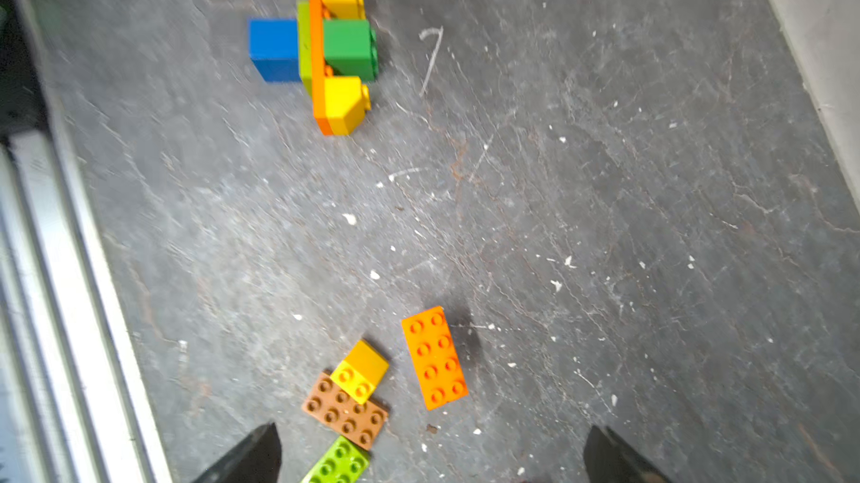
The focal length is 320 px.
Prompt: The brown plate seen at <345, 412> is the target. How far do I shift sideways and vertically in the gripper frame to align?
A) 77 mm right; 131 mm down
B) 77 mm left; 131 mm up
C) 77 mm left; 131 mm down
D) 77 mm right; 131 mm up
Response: C

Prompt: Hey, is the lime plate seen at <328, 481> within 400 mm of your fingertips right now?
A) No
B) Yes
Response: B

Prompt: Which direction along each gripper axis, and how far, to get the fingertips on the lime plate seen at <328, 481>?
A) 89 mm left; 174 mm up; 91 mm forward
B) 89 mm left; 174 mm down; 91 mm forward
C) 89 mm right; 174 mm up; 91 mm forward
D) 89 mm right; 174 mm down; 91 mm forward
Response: B

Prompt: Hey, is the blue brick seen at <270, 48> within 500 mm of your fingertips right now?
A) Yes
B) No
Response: A

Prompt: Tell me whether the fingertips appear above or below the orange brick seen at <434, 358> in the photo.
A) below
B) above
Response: A

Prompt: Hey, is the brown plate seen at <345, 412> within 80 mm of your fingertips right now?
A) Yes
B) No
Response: B

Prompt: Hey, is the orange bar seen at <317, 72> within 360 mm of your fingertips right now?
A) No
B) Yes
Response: B

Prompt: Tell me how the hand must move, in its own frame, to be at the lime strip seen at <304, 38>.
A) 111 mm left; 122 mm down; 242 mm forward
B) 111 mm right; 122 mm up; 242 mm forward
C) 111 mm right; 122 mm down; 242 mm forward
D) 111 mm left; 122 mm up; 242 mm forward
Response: D

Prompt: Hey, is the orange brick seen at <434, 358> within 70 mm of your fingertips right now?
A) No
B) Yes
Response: A

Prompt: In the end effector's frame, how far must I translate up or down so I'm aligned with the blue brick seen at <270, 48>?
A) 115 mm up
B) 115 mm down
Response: A

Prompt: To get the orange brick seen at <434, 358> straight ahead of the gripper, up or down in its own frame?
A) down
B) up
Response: A

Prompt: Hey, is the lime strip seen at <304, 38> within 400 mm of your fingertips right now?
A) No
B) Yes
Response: B

